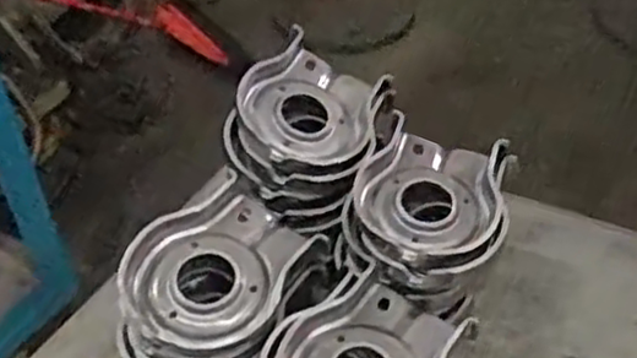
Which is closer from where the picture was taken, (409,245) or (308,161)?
(409,245)

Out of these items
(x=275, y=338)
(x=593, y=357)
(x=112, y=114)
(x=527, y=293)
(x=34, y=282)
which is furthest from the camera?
(x=112, y=114)

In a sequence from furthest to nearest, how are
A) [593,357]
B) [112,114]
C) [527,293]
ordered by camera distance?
[112,114] > [527,293] > [593,357]

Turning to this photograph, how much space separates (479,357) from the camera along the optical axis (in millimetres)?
580

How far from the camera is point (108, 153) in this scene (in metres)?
2.135

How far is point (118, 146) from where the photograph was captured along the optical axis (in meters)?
2.159

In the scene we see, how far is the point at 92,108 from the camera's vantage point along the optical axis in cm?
216.0

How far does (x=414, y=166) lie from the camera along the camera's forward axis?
1.957ft

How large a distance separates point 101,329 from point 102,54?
5.428 ft

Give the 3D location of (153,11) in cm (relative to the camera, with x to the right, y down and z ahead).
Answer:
(-47.2, -48.9, 243.3)

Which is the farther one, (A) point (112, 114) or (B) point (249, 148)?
(A) point (112, 114)

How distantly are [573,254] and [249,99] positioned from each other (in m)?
0.298

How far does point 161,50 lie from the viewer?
2.204 meters

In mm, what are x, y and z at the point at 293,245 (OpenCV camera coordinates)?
(-17, 48, 574)

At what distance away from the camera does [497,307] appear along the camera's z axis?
24.44 inches

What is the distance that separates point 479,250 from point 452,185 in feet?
0.244

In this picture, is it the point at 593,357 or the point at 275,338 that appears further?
the point at 593,357

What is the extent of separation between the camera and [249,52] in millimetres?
2429

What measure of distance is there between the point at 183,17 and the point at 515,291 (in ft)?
6.420

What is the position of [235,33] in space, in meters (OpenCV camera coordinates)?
(-0.241, -0.436, 2.460)

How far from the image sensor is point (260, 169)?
2.005ft

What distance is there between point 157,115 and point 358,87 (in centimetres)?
158.2

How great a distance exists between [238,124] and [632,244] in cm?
34.5
